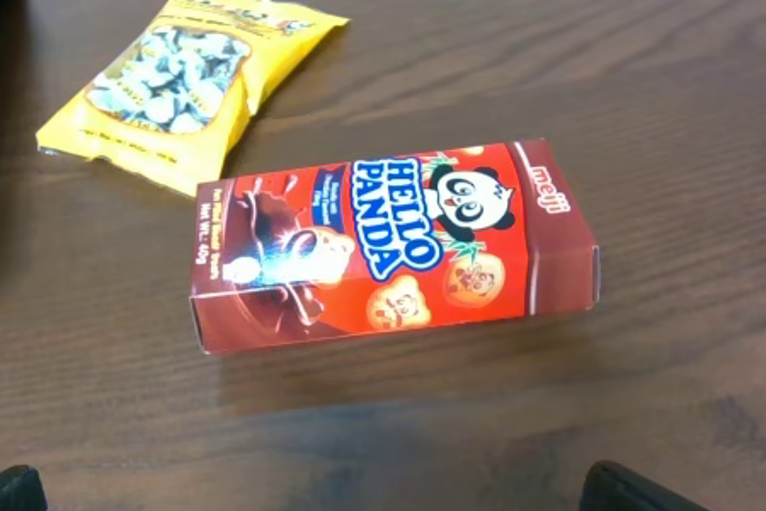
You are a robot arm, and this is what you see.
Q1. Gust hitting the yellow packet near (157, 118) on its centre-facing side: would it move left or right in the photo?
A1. left

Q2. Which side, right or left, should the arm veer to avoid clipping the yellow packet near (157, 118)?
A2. right

